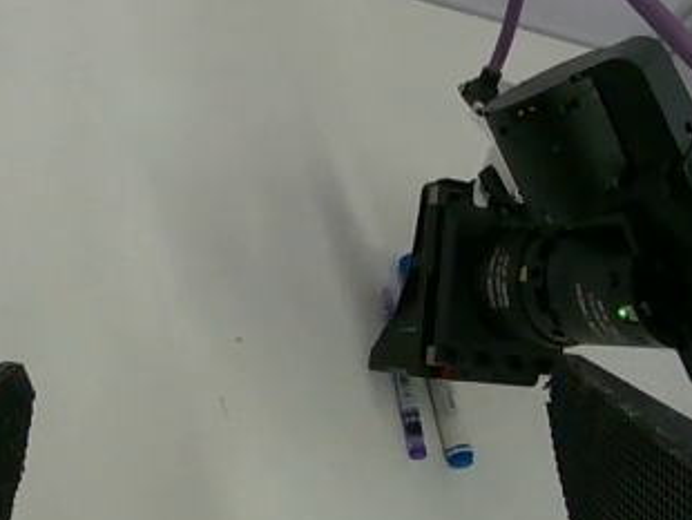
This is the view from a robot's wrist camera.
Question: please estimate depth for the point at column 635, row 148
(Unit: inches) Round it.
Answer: 13 in.

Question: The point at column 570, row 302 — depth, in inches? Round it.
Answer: 15 in.

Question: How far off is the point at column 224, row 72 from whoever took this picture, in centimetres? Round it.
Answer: 60 cm.

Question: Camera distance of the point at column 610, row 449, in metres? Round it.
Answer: 0.12 m.

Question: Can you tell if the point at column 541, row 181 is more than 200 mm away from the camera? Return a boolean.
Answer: True

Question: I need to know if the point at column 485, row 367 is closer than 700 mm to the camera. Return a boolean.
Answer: True

